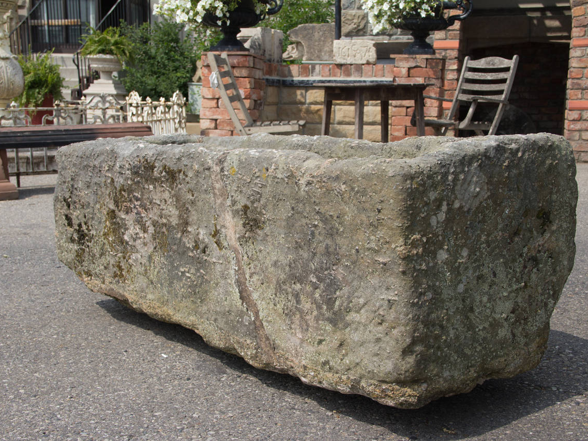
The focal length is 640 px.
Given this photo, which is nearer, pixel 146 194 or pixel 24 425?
pixel 24 425

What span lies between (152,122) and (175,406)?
6.48m

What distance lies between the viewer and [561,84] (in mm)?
12266

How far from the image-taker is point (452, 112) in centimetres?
697

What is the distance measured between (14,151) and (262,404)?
5742 mm

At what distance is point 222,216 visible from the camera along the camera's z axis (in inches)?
82.1

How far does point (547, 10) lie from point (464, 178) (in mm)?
9212

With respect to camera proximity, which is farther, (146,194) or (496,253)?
(146,194)

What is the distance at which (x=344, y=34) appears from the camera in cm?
916

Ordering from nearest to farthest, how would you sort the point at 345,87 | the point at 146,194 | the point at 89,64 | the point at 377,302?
the point at 377,302
the point at 146,194
the point at 345,87
the point at 89,64

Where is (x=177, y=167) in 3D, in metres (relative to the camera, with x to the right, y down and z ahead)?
(-0.40, -0.18, 2.21)

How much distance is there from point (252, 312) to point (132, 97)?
7.74 meters

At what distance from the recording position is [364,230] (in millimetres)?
1657

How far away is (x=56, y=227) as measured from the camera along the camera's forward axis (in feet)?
9.52

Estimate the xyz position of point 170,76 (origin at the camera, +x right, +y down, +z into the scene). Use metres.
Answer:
(-2.32, -2.72, 12.08)

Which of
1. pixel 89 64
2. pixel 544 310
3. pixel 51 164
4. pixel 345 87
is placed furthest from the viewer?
pixel 89 64

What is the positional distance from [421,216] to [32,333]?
1804 mm

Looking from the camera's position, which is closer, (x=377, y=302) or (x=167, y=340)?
(x=377, y=302)

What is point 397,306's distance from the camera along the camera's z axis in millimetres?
1632

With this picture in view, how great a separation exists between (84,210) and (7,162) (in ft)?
13.4

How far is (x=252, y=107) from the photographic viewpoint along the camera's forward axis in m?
6.58

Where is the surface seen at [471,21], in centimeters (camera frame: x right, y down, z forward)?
(279, -313, 998)

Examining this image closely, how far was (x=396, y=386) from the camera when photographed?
171 centimetres
